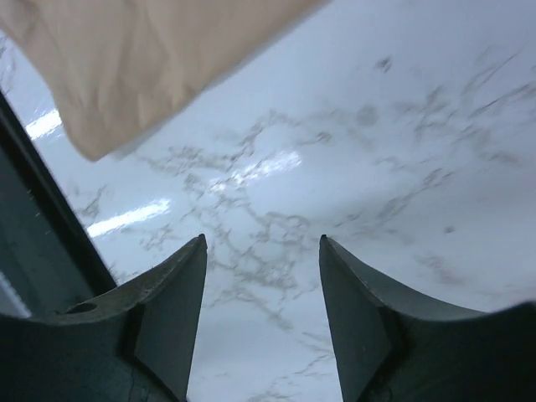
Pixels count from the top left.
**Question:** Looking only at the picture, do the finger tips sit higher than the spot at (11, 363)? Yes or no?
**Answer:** yes

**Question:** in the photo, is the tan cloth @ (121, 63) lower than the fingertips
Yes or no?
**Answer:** no

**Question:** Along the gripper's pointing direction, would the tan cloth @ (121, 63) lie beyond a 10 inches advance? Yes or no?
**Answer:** no

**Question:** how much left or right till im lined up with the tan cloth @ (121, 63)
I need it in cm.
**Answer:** 10.0 to the left

